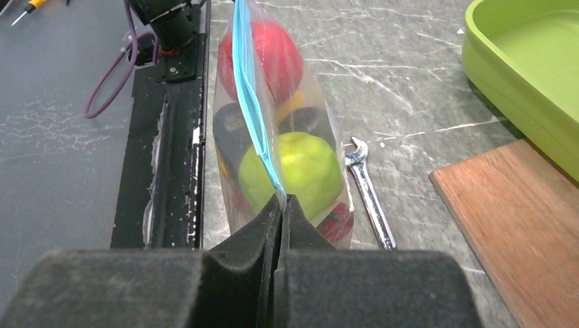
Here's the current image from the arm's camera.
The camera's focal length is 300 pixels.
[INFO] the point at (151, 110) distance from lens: 50 cm
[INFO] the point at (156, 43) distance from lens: 55 cm
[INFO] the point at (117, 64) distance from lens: 56 cm
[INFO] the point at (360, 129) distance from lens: 43 cm
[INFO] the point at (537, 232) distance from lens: 32 cm
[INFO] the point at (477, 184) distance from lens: 36 cm
